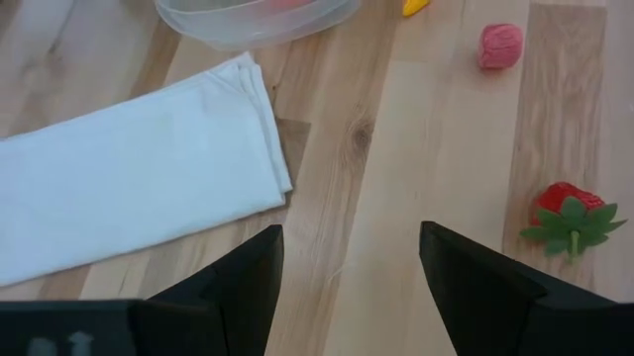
1. In an image editor, if I drag the gripper horizontally until it overlaps the strawberry seen at (x=567, y=215), which direction, right or left, do I drag?
right
2. Which half of the photo could be discarded by mistake without losing the strawberry seen at (x=567, y=215), right or left?
left
